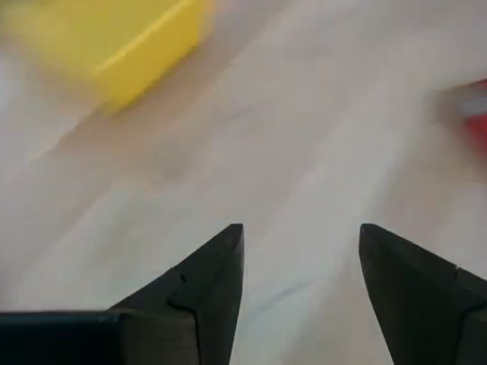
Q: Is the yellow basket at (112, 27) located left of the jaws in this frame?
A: yes
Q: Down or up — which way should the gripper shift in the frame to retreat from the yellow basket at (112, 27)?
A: down
